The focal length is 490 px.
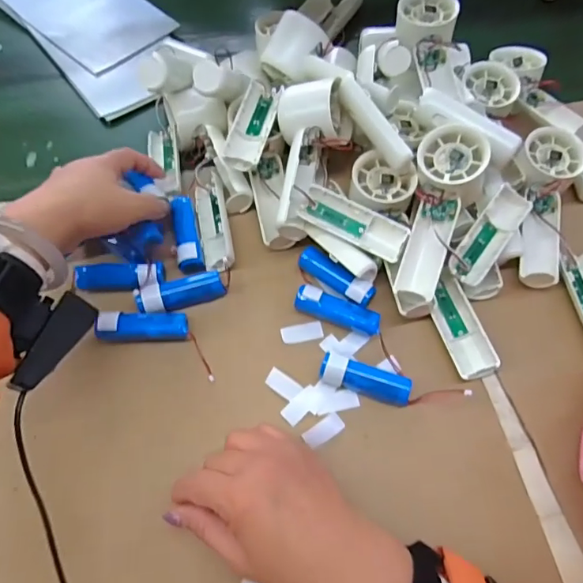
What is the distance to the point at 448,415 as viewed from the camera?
0.397 metres

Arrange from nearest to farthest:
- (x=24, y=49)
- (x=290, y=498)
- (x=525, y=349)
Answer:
(x=290, y=498), (x=525, y=349), (x=24, y=49)

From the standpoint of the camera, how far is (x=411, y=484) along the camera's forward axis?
1.280 ft

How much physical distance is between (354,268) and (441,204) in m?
0.096

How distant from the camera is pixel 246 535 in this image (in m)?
0.275

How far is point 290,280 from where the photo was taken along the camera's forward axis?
0.445 m

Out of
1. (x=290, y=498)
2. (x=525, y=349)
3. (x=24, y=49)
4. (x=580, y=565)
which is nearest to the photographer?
(x=290, y=498)

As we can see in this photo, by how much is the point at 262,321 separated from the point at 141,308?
10.2cm

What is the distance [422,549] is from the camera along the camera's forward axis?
303 mm

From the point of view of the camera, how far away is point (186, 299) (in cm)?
42.1

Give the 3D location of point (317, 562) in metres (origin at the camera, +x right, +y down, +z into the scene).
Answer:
(0.015, 0.152, 0.272)

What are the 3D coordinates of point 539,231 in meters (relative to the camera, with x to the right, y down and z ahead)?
(0.231, -0.056, 0.449)

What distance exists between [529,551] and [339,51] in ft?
1.664

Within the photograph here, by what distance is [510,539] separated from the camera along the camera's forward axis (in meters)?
0.355

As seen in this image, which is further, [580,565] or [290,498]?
[580,565]

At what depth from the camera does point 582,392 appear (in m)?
0.387

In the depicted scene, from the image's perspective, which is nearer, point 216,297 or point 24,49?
point 216,297

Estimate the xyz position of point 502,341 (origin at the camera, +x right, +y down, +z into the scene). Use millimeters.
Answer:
(183, 43, 417)

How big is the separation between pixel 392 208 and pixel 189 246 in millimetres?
181

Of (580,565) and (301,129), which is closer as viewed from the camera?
(580,565)

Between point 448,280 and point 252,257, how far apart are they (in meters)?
0.178

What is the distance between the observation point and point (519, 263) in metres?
0.429

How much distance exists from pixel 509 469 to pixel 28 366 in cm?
35.2
